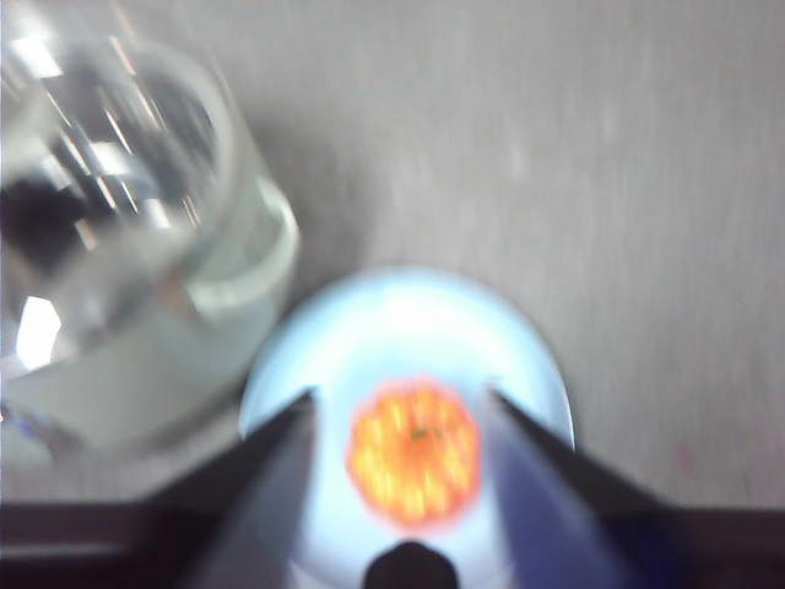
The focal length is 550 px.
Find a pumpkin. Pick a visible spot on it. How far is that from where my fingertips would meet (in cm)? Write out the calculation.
Where the fingertips would meet: pixel (401, 399), depth ≈ 13.4 cm
Pumpkin: pixel (416, 453), depth ≈ 29.3 cm
Forward = object depth - fingertip depth = 29.3 - 13.4 = 15.9 cm
Right of the fingertips ≈ 0.8 cm
Down from the fingertips ≈ 5.9 cm
Distance = √(forward² + right² + down²) = √(15.9² + 0.8² + 5.9²) = 17.0 cm
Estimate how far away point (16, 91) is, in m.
0.272
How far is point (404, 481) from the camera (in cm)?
28.8
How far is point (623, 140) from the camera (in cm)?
46.3
